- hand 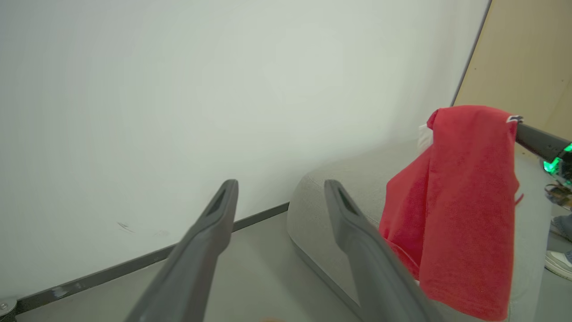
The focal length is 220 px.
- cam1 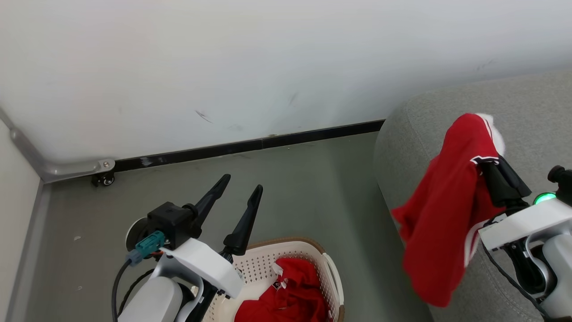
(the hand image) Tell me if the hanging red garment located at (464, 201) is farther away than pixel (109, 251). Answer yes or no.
no
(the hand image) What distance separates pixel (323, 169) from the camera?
0.698 m
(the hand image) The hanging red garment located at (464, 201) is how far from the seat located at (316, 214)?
0.404 m
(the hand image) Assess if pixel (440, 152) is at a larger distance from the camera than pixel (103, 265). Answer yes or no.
no
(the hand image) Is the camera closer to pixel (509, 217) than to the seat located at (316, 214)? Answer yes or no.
yes
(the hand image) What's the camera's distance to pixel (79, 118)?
0.489 m
